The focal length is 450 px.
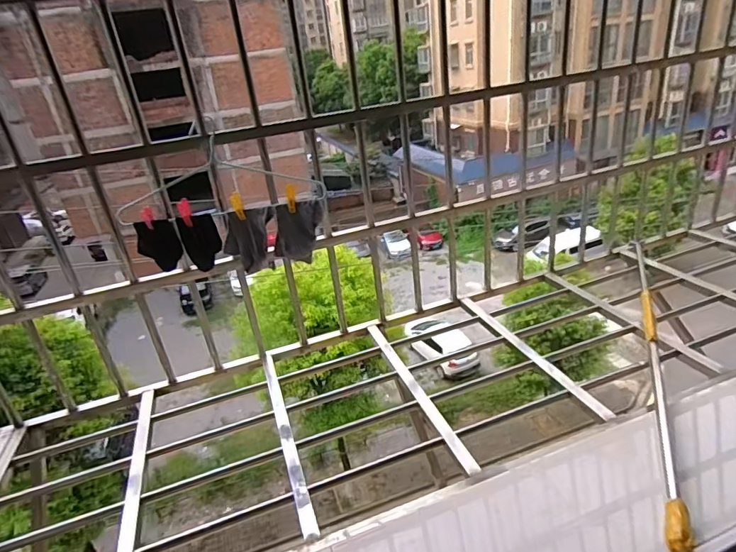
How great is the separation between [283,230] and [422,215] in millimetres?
373

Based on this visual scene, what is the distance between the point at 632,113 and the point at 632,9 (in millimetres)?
255

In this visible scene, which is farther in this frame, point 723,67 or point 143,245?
point 723,67

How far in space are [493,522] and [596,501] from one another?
371 millimetres

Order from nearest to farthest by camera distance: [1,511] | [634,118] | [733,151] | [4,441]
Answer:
[1,511], [4,441], [634,118], [733,151]

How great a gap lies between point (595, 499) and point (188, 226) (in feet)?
4.892

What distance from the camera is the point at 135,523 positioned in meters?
0.737

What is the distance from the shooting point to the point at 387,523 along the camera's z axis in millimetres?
1304

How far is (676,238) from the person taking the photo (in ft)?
4.587

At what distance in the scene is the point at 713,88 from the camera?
1256 millimetres

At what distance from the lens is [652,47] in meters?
1.143

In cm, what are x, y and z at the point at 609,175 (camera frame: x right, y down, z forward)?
(66.9, -27.8, 125.8)

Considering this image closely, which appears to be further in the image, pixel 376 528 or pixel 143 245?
pixel 376 528

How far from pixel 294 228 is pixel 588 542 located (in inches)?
55.04

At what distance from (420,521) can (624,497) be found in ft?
2.355

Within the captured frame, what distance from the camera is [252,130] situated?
36.60 inches

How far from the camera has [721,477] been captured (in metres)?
1.596

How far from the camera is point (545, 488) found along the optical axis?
1442 mm

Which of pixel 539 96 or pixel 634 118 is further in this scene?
pixel 634 118

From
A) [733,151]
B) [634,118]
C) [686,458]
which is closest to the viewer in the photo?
[634,118]

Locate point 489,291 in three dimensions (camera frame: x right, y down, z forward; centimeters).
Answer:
(33.6, 4.4, 125.4)

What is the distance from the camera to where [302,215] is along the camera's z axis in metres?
0.884

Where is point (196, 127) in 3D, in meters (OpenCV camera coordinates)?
(-0.350, -0.304, 0.928)
